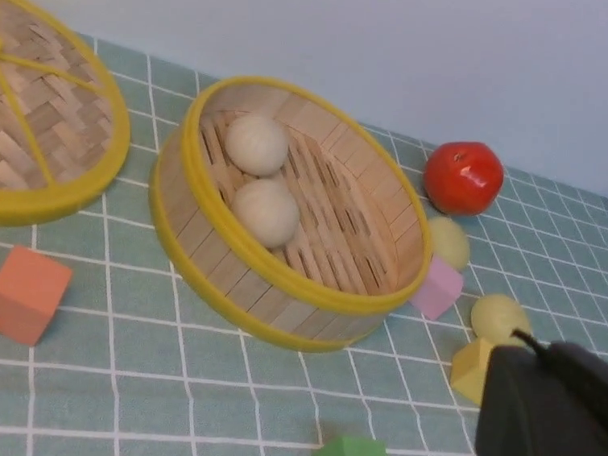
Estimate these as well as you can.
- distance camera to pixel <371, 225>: 62 cm
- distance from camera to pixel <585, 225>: 100 cm
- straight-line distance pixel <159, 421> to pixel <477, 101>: 53 cm
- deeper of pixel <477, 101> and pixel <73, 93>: Pixel <477, 101>
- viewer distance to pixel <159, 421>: 42 cm
